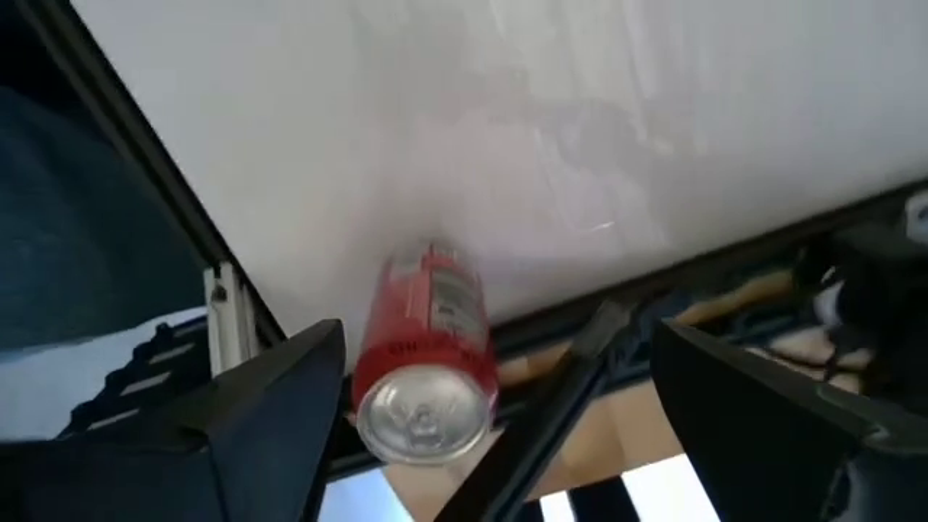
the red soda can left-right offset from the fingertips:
Left by 2.8 centimeters.
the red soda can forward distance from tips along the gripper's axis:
7.0 centimeters.
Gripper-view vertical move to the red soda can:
Down.
